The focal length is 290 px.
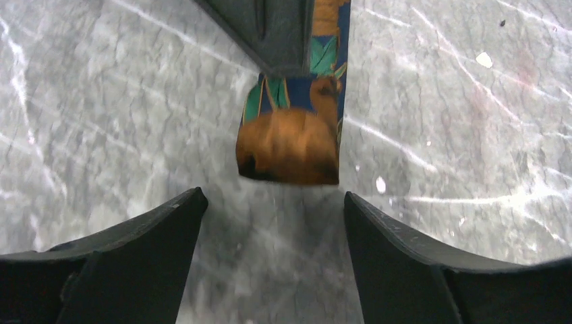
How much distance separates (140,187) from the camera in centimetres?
15.5

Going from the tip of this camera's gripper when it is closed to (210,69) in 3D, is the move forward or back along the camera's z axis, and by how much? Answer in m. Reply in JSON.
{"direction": "forward", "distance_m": 0.024}

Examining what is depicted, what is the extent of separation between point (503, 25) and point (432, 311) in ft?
0.670

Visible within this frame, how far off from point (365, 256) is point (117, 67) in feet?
0.567

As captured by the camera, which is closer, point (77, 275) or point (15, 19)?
point (77, 275)

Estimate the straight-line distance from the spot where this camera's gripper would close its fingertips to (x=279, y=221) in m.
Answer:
0.013

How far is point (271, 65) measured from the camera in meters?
0.146

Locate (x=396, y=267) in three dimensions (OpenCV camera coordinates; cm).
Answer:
(3.1, 2.9, 8.0)

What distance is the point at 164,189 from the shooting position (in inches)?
6.11

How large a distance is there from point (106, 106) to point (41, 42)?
6.2 centimetres

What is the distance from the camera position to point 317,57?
0.166 m

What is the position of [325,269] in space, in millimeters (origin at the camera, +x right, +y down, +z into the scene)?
(20, 53, 147)

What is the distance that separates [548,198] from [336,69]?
137 mm

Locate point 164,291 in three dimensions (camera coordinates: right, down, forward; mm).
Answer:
(-43, 46, 104)

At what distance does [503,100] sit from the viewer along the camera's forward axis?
0.172m

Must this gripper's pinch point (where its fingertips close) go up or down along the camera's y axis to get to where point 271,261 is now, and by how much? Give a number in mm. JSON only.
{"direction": "down", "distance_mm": 32}

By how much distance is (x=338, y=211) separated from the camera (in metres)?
0.154

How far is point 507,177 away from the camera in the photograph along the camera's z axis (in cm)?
16.1

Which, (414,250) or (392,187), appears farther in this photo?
(392,187)

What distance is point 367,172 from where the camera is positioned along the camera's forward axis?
16.0 cm

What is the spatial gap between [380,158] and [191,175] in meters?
0.104

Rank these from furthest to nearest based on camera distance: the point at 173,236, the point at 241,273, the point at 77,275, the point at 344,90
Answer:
1. the point at 344,90
2. the point at 241,273
3. the point at 173,236
4. the point at 77,275

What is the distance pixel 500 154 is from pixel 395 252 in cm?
12.7

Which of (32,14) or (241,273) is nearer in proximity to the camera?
(241,273)

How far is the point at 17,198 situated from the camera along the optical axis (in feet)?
0.501

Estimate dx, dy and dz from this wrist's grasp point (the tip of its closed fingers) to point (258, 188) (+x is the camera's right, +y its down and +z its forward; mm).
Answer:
(-8, -4, 7)

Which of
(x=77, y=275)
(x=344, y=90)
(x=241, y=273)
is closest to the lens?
(x=77, y=275)
